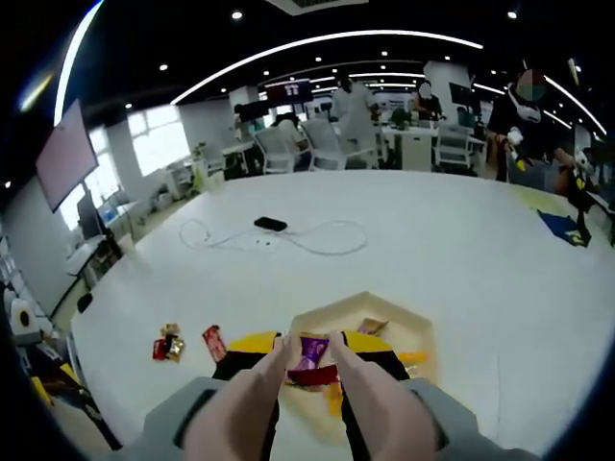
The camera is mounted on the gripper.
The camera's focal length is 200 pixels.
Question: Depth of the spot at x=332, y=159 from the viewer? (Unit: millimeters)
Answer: 1684 mm

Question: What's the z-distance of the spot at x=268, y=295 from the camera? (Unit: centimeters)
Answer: 35.9 cm

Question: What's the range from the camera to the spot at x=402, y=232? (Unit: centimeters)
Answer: 44.6 cm

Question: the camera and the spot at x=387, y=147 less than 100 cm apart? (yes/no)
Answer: no

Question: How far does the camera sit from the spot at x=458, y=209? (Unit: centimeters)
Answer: 48.6 cm

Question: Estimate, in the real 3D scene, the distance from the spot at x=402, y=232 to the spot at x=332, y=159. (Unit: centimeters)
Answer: 140.9 cm

